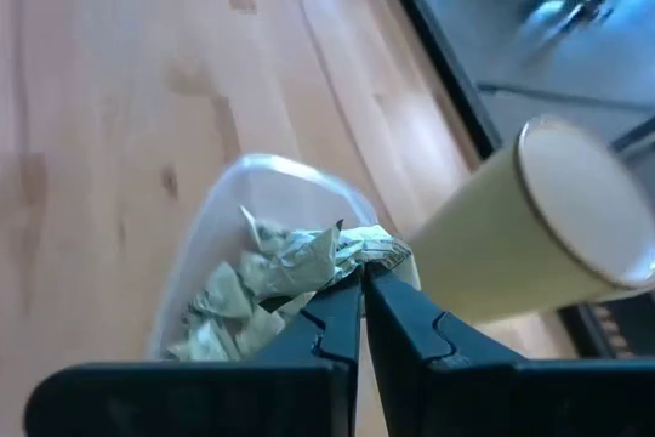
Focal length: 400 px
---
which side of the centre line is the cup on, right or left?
right

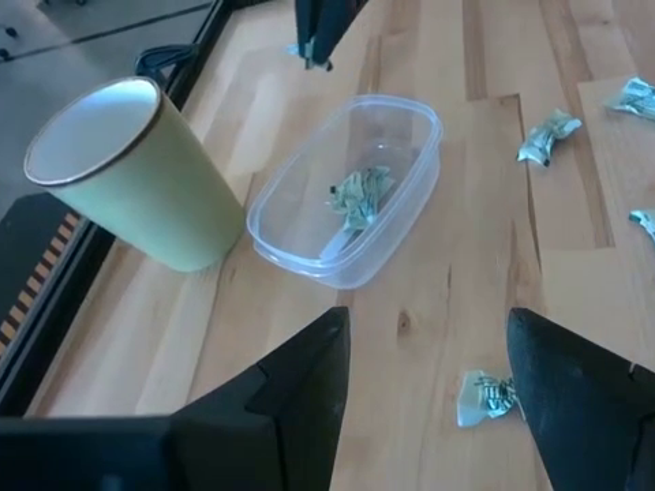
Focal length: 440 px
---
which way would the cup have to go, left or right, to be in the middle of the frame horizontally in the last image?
right

